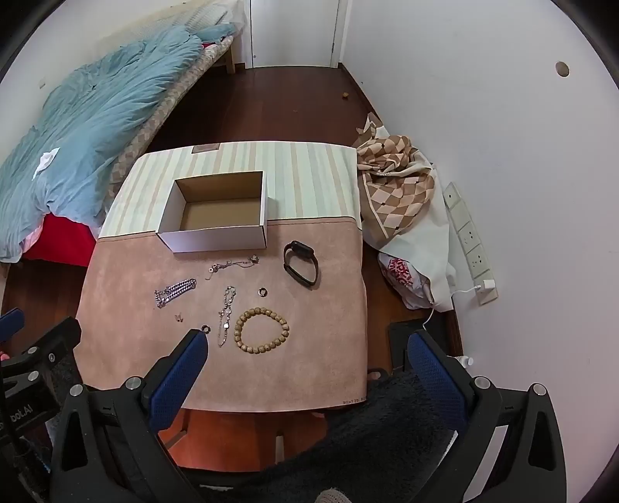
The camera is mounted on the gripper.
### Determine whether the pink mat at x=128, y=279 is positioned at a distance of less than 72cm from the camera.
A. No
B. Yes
B. Yes

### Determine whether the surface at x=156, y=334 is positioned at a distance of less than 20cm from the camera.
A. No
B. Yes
A. No

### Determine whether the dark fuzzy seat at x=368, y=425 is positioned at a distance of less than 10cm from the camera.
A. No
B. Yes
A. No

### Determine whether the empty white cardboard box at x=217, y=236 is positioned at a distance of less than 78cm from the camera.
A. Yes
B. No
A. Yes

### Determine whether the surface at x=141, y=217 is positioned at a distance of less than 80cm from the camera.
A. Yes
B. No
A. Yes

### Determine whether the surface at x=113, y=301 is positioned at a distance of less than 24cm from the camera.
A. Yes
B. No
B. No

